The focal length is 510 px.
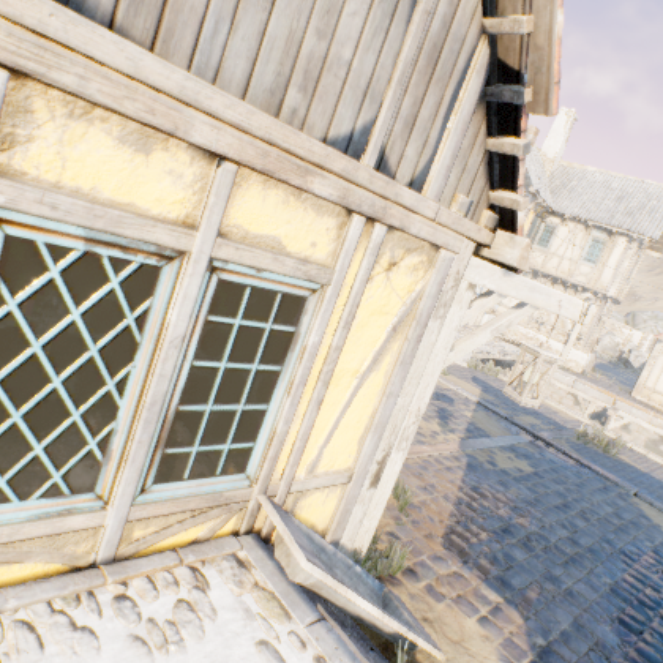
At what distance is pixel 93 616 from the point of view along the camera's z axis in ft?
7.94

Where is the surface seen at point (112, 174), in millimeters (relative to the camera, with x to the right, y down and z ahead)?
(-842, -614, 2047)

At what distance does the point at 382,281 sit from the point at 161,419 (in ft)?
5.05

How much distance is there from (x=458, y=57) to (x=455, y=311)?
177cm

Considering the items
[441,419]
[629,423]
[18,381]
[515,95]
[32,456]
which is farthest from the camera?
[629,423]

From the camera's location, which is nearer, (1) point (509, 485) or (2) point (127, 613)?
(2) point (127, 613)

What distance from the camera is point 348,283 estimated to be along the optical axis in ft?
10.1

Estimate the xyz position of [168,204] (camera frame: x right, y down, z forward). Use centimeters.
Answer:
(-69, -54, 222)

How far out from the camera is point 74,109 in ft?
6.20

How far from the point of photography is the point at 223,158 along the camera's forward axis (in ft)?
7.51

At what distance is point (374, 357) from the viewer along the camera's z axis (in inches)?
137

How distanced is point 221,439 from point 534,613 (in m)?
3.74

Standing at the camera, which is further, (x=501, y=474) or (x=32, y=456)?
(x=501, y=474)

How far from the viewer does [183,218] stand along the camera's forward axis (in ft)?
7.51

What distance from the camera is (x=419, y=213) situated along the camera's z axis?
3.18 m

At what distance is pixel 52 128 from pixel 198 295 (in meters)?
0.87

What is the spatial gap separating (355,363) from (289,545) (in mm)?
1183

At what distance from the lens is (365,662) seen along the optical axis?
278cm

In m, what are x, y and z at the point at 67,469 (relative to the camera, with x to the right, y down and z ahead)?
(-1.19, 0.63, 2.43)

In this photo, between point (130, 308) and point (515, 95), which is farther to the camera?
point (515, 95)

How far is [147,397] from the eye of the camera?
250 cm

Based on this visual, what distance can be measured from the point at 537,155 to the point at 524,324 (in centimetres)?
881

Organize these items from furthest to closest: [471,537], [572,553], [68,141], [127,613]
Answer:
[572,553] → [471,537] → [127,613] → [68,141]
